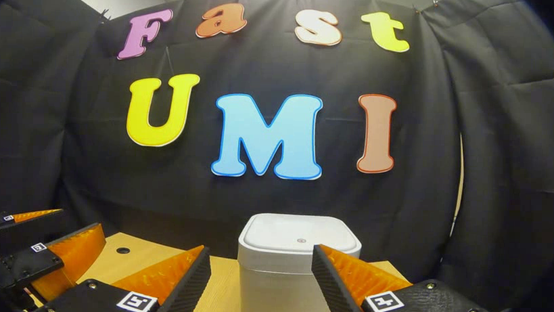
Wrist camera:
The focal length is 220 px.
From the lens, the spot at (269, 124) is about 658 millimeters away.
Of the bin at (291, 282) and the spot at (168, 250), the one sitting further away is the spot at (168, 250).
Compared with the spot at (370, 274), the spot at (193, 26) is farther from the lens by 603 millimeters.
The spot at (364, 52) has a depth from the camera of 672 millimeters.
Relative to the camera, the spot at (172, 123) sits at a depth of 655 millimeters.
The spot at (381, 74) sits 666 millimeters from the camera.
